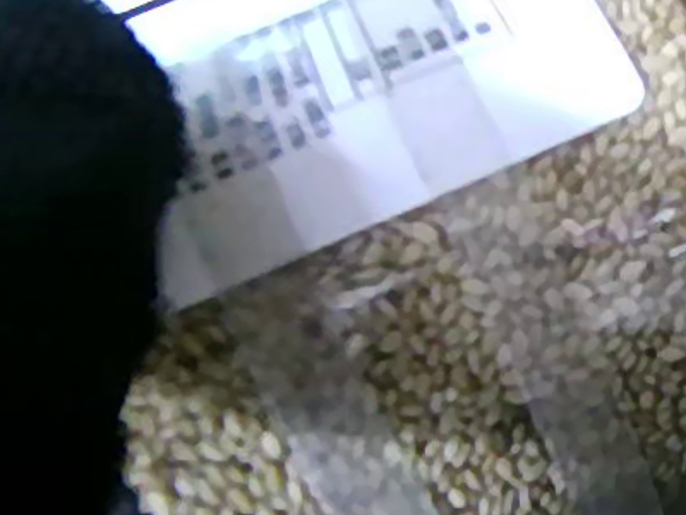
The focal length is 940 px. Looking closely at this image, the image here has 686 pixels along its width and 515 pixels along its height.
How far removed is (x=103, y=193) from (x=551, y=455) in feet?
0.158

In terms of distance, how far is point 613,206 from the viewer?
9.1cm

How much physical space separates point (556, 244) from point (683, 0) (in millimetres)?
29

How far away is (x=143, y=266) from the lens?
0.274 ft

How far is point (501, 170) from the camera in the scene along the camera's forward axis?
0.090 meters

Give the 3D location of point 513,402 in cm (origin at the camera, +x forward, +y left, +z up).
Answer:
(9.3, -1.7, -1.4)

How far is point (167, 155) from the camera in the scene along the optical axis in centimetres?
8.8

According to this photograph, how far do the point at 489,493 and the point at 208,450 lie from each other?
26 millimetres

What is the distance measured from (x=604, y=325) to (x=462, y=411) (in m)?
0.017

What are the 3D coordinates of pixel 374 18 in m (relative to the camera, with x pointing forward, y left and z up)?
(0.101, -0.004, 0.025)

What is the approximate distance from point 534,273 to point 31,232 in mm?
43

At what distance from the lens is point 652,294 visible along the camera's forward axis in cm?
9.2

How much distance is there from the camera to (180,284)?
91 millimetres

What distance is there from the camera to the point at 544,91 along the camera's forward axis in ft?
0.298

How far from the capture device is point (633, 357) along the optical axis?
9.3cm

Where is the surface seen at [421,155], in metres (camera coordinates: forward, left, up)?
(0.091, -0.008, 0.010)

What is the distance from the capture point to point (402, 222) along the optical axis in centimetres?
9.0
